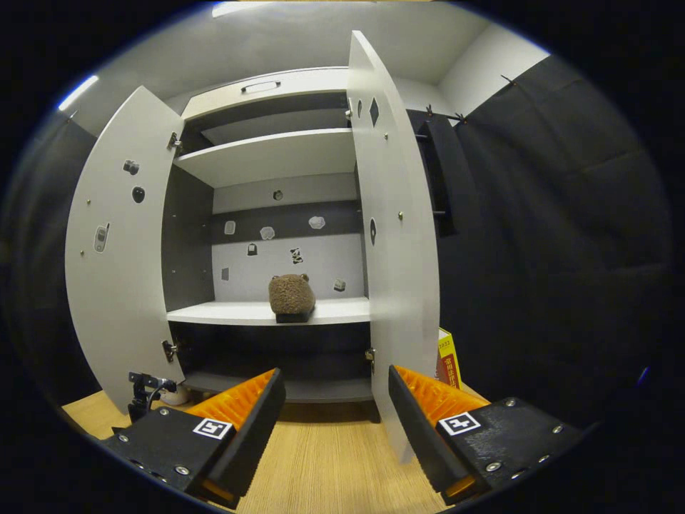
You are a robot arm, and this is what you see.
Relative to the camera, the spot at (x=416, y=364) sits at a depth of 0.187 meters.
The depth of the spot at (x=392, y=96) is 0.187 meters.
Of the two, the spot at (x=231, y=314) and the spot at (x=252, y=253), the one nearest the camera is the spot at (x=231, y=314).
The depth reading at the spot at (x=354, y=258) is 0.723 meters.
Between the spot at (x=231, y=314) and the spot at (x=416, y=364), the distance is 0.406 meters.
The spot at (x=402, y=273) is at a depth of 0.230 meters.
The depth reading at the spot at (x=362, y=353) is 0.613 meters.
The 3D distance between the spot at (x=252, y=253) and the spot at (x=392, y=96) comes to 0.654 meters.
